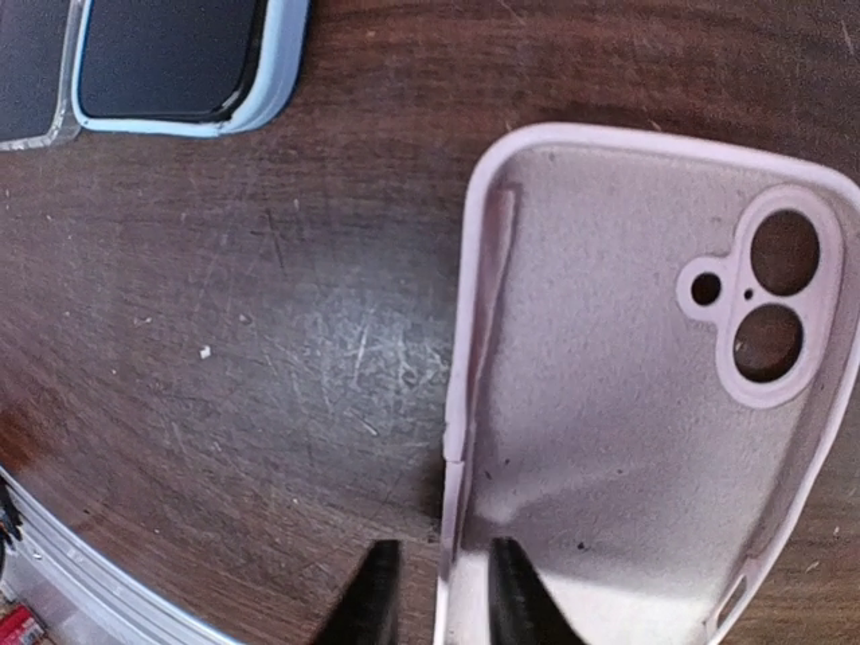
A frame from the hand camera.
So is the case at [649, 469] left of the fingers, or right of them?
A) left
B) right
B

